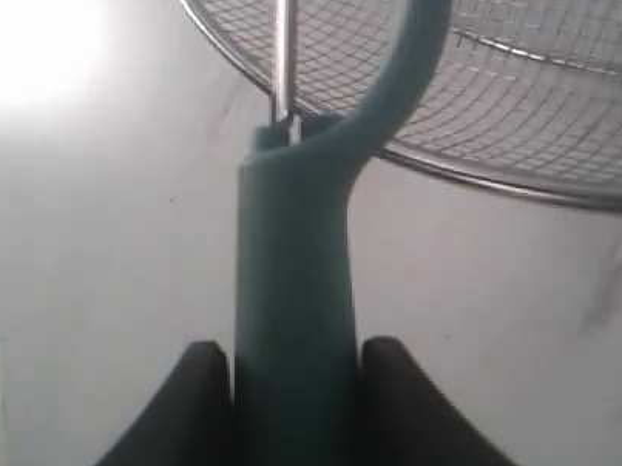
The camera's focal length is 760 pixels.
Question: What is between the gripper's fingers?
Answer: A dark green handle

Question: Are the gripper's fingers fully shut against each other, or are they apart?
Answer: Apart, partly open

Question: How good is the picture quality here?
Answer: The image is soft and slightly blurry, with a bright glare in the upper left and dark shadows at the bottom.

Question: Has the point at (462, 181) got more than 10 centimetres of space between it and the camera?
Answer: Yes

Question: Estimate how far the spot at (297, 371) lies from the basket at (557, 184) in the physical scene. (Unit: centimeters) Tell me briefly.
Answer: Straight line: 10.7 centimetres.

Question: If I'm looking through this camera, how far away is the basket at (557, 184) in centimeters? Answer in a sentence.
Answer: Its depth is about 18.5 centimetres.

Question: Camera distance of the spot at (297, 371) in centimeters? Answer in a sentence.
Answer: The depth is 10.3 centimetres.

